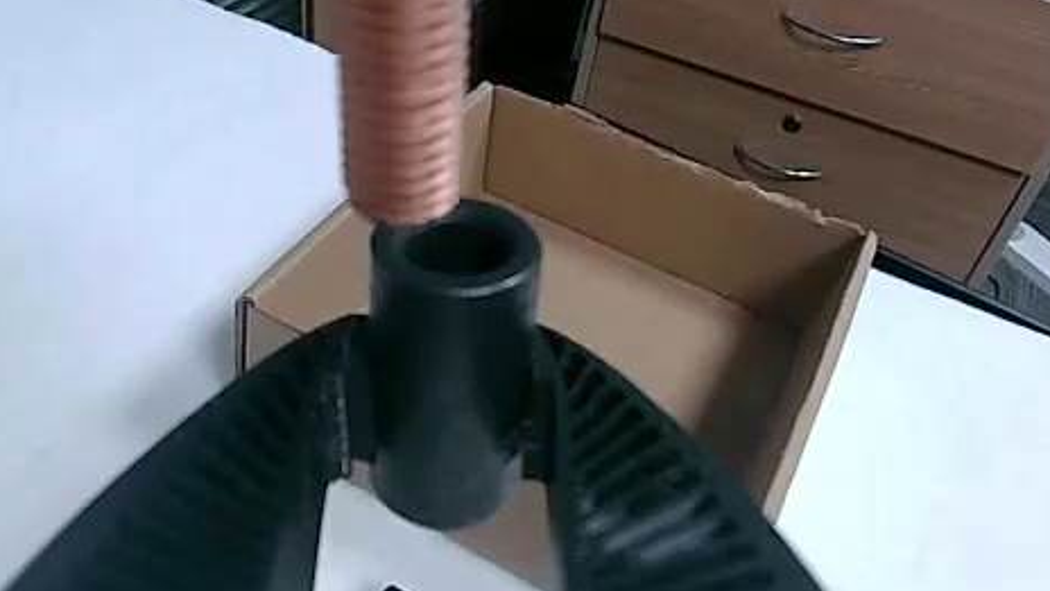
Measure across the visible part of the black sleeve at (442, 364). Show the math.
True size ≈ 2.0 cm
Edge pixels: (373, 363), (535, 367)
Size in the image = √((535 - 373)² + (367 - 363)²) = 162 px
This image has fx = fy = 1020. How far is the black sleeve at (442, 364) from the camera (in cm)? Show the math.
Depth = focal length · true size / size in the image = 1020 · 2.0 / 162 = 12.6 cm
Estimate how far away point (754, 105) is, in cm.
125.2
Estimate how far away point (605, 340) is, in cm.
36.7
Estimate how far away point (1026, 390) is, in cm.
37.9
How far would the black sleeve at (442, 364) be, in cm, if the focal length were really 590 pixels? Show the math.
Depth = focal length · true size / size in the image = 590 · 2.0 / 162 = 7.3 cm
